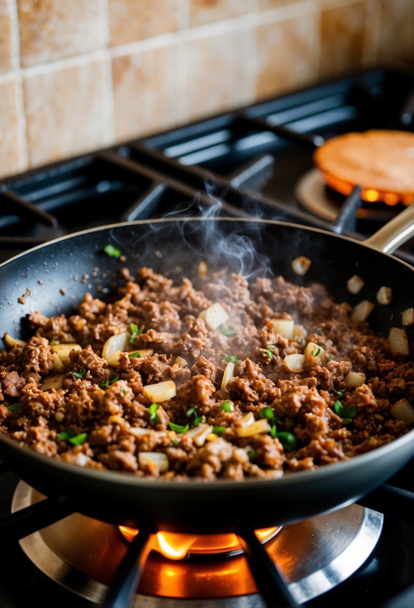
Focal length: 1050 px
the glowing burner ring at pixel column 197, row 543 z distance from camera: 69.3 cm
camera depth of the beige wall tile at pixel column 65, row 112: 98.7 cm
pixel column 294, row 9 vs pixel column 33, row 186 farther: Pixel column 294, row 9
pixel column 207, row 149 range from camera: 109.1 cm
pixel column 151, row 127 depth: 108.0 cm
